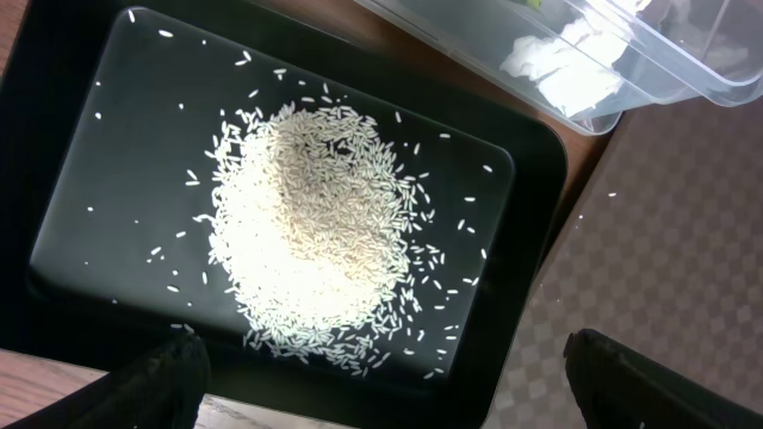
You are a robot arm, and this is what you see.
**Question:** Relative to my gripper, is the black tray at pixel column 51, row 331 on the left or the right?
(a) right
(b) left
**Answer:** b

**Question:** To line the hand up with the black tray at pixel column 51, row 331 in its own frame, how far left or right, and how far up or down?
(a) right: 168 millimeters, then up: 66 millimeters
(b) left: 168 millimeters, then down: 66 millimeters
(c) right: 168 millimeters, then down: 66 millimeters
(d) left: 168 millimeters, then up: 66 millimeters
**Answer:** b

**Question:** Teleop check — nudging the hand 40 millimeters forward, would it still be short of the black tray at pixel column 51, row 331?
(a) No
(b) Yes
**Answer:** b

